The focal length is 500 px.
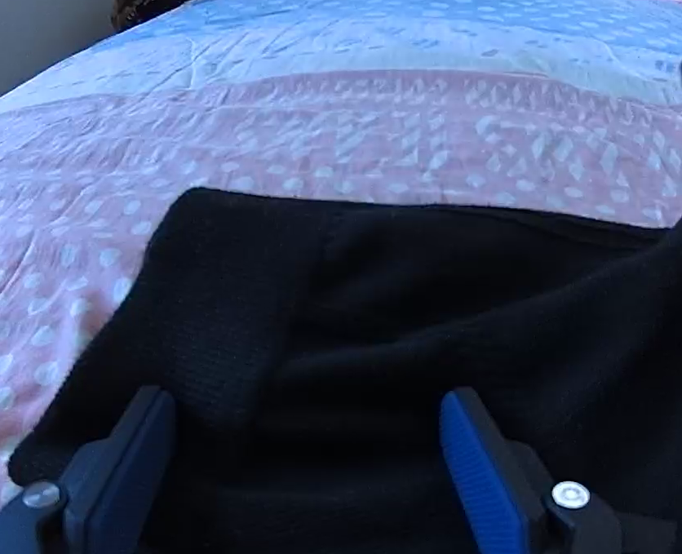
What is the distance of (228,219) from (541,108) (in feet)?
0.769

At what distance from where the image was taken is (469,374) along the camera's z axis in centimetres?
11.1

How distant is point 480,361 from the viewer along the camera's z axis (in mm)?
112

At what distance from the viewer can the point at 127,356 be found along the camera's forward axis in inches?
4.38

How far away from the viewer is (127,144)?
275 mm

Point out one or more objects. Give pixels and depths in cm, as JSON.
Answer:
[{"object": "bed", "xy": [159, 137], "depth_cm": 28.0}]

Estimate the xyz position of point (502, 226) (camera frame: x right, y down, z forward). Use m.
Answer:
(0.049, -0.015, 0.147)

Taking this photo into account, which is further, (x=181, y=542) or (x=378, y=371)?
(x=378, y=371)

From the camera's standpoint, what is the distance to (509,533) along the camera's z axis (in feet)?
0.219

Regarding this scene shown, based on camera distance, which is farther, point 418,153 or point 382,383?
point 418,153

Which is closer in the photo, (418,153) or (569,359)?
(569,359)

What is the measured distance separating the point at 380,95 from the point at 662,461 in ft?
0.900

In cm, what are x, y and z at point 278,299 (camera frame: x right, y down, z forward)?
(-1.6, 0.6, 12.6)

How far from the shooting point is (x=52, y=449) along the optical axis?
0.094 metres

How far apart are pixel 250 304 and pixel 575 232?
0.104 metres

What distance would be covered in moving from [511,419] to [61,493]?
9.1 centimetres

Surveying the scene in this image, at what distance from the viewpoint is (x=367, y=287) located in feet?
0.431

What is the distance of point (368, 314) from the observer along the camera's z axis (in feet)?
0.413
